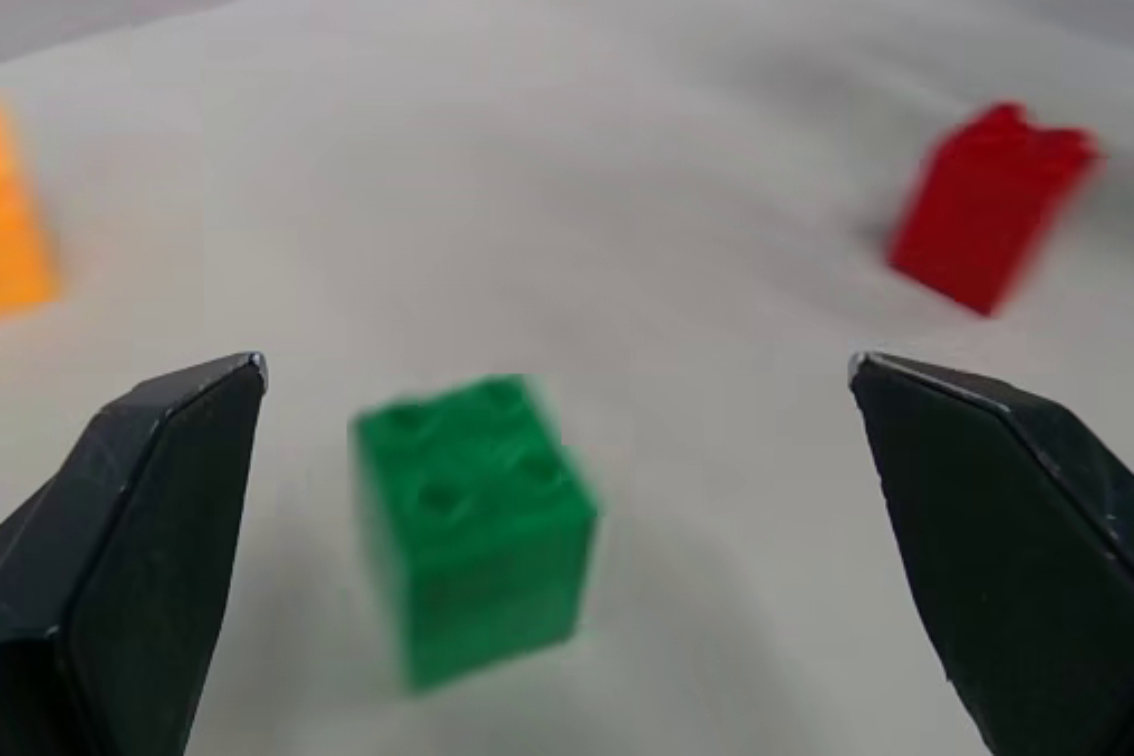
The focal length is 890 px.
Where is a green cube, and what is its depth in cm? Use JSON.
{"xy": [470, 520], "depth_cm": 12.6}
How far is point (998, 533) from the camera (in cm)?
7.7
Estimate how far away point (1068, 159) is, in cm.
20.2
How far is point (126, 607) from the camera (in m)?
0.067
